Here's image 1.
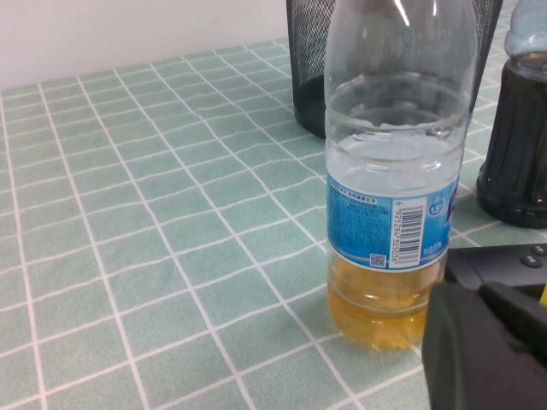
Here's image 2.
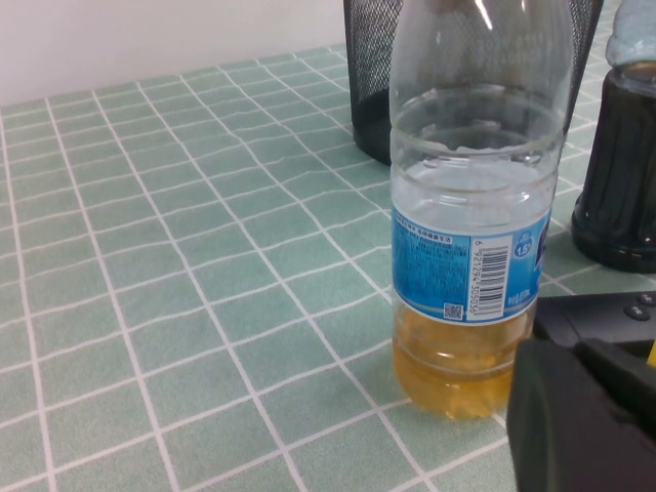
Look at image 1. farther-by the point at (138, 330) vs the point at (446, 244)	5.2 cm
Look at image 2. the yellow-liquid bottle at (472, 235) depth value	23.2 cm
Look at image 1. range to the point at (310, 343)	29.8 cm
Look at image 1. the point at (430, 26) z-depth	20.5 cm
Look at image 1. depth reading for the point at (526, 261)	31.9 cm
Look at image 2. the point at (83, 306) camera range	37.5 cm
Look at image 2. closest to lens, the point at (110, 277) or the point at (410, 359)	the point at (410, 359)
